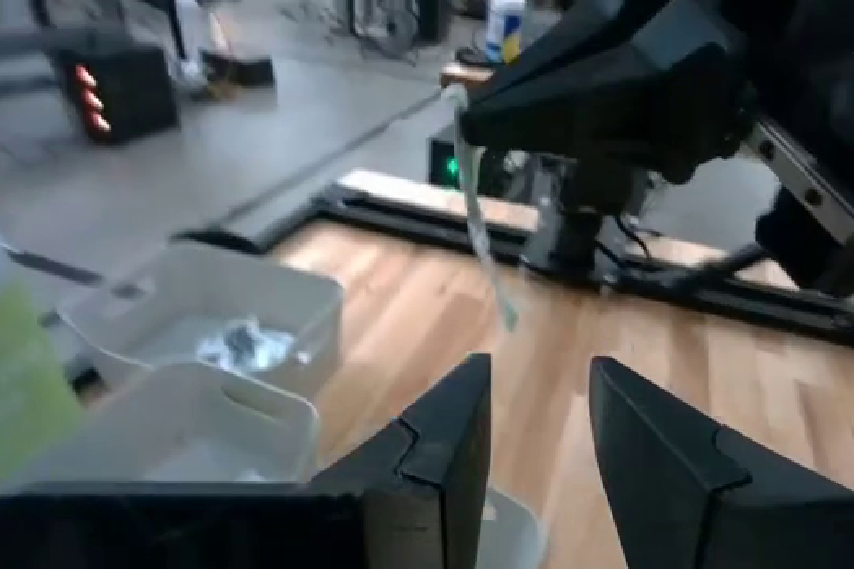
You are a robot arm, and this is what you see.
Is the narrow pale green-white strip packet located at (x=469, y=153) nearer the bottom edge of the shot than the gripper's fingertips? No
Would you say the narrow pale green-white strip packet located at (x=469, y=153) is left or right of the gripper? Left
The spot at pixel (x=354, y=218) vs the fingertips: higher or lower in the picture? Higher
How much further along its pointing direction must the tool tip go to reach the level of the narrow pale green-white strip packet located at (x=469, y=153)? 3.2in
